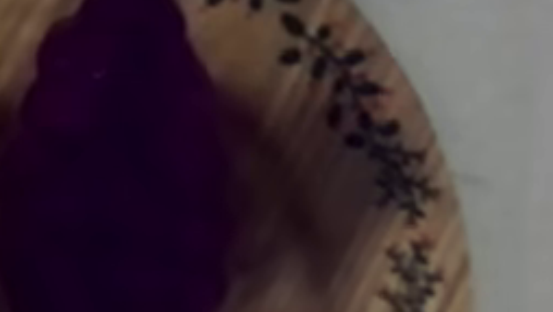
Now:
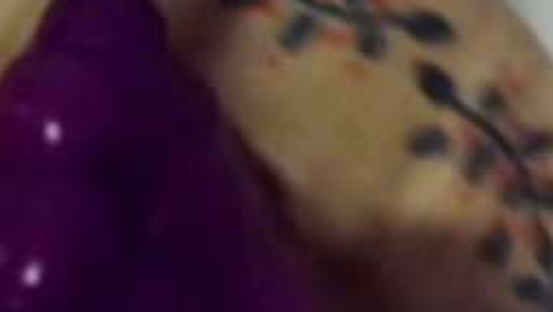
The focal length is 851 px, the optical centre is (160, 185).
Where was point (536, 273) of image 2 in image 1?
[358, 132]
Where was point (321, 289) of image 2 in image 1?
[231, 135]
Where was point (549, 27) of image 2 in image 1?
out of view
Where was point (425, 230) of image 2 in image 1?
[289, 104]
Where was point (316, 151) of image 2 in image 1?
[227, 59]
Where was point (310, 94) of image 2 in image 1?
[223, 29]
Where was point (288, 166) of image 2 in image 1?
[212, 67]
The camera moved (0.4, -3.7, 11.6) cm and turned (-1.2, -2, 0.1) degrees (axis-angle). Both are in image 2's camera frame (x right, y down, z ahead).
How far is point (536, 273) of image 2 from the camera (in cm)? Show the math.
In image 1: (358, 132)
Lens distortion: too large to triangulate
Depth ≈ 13.8 cm
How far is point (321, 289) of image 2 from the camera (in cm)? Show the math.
In image 1: (231, 135)
Lens distortion: small
With the camera's turn undone = (231, 135) rotated by (1.2, 2, -0.1) degrees = (261, 117)
Parallax in y = 117 − 289 = -172 px
Pixels from centre = 117 − 185 = -68 px
Depth = (focal length × move down − pixels from centre × move ahead) ÷ parallax = (851 × (-3.7) − (-68) × 11.6) ÷ (-172) = (-3148.7 − (-788.8)) ÷ (-172) = -2359.9 ÷ (-172) = 13.7 cm
